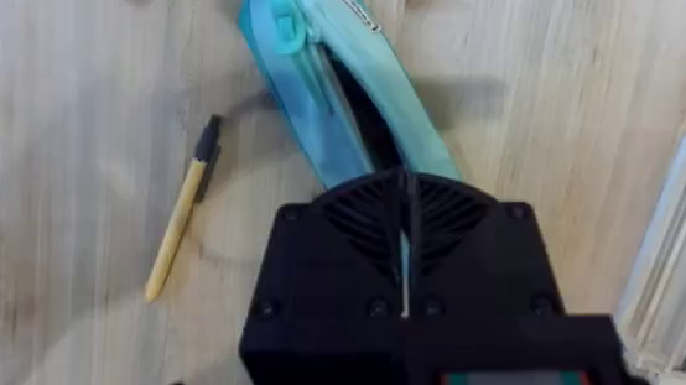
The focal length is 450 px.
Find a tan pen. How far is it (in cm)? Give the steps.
Location: (193, 182)
Opposite edges: (151, 301), (218, 116)
Apparent size = sqrt((218 - 151)**2 + (301 - 116)**2) = 197 px
Real size ~ 14.7 cm
Depth = focal length * real size / apparent size = 450 * 14.7 / 197 = 33.6 cm
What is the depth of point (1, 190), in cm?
31.5
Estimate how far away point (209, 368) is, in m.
0.352
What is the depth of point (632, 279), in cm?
37.7
